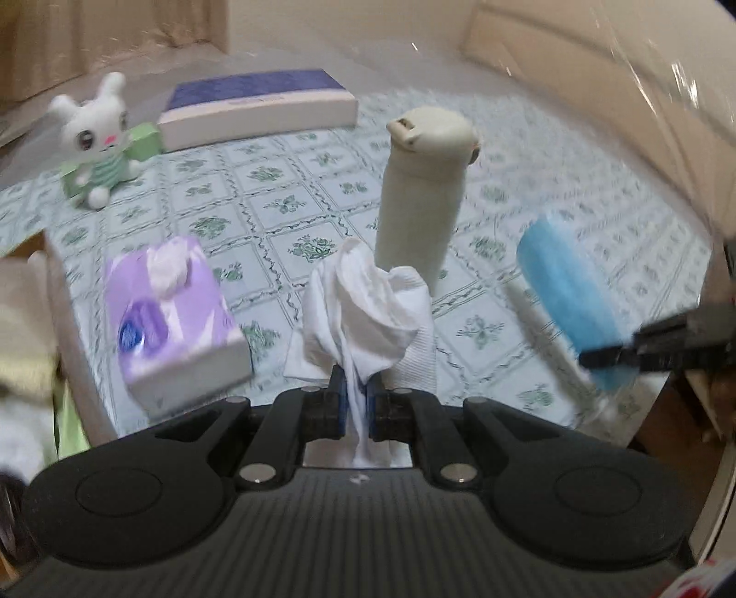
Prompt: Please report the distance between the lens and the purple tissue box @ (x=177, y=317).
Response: Roughly 0.213 metres.

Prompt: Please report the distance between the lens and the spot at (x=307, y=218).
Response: Roughly 0.401 metres.

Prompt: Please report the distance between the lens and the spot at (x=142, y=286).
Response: Roughly 0.216 metres.

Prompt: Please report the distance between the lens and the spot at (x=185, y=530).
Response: Roughly 0.040 metres.

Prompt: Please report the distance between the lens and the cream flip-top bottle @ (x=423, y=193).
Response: Roughly 0.237 metres.

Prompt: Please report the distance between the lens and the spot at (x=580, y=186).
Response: Roughly 0.571 metres.

